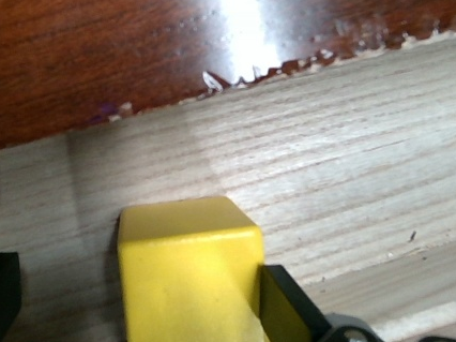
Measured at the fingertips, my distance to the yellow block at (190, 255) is 29 millimeters.
